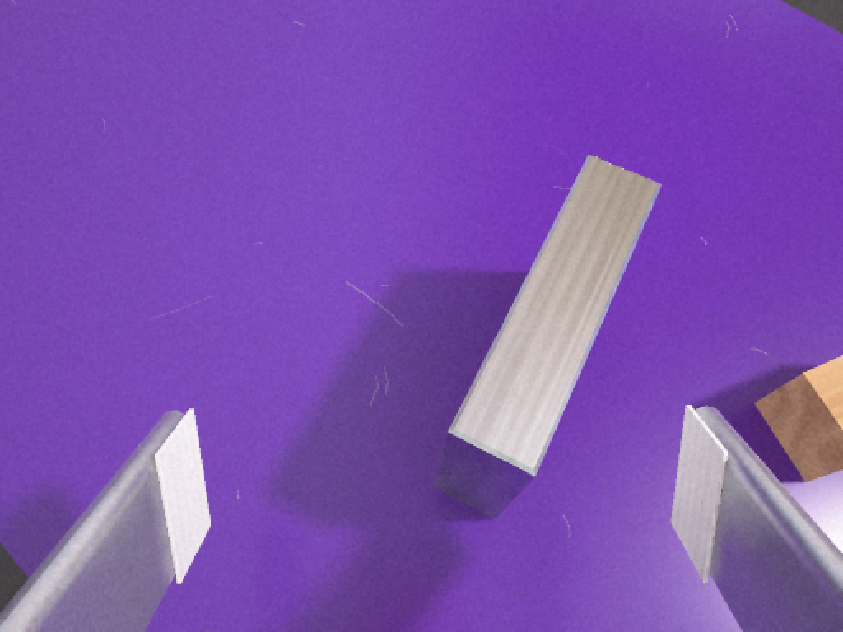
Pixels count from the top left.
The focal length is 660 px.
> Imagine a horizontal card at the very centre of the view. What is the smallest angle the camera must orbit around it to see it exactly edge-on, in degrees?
65 degrees
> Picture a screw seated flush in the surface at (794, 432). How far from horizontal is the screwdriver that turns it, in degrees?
0 degrees
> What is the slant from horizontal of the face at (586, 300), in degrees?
0 degrees
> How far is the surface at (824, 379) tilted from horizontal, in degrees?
0 degrees
